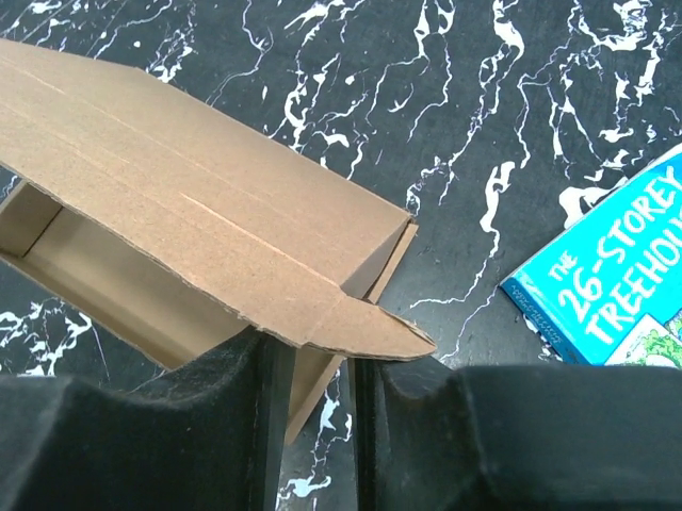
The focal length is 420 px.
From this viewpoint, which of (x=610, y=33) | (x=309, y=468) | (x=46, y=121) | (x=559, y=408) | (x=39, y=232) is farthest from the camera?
(x=610, y=33)

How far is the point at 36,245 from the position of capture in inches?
9.70

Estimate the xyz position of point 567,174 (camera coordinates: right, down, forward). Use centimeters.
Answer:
(14.7, -5.5, 27.0)

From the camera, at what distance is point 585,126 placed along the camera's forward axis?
0.280m

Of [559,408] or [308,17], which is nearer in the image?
[559,408]

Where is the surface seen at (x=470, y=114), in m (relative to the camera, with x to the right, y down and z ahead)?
(0.087, -0.098, 0.282)

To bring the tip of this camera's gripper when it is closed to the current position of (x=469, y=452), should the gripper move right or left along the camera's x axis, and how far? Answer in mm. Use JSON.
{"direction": "right", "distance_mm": 21}

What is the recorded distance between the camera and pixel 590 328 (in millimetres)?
221

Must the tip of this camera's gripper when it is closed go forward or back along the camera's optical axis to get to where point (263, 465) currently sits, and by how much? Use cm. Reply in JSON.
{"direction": "back", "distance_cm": 4.4}

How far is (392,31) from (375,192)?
0.420ft

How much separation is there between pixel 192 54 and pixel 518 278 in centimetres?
26.4

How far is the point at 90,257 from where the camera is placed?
0.244 metres

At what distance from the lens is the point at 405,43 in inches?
11.75

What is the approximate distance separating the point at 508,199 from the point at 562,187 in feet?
0.120

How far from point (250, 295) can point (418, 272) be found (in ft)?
0.545

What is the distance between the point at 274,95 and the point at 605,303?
0.241m

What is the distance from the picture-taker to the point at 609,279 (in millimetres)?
227

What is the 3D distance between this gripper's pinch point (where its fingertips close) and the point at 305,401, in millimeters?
90

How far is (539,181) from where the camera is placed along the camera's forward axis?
26.9 centimetres

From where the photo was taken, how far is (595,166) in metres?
0.272

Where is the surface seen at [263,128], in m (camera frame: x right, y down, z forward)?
(-0.052, -0.088, 0.279)

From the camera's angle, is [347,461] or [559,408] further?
[347,461]

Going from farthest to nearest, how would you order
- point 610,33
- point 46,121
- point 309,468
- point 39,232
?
point 610,33, point 39,232, point 309,468, point 46,121

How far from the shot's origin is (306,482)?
22.0cm

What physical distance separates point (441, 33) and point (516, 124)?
8.8 centimetres

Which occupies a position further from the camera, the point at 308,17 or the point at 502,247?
the point at 308,17

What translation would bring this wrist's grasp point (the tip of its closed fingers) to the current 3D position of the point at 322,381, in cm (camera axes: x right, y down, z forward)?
(-0.2, 4.4, 6.1)
